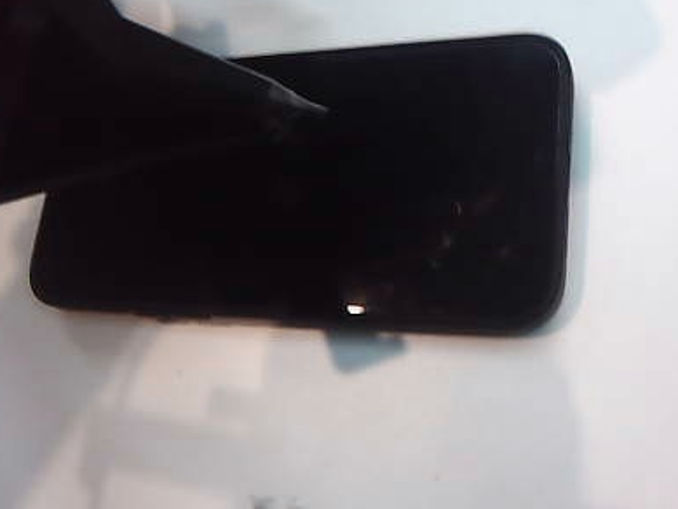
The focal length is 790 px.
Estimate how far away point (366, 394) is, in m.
0.205
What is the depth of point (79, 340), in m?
0.247
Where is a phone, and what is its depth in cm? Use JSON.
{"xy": [410, 211], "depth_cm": 20.8}
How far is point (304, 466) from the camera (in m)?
0.206
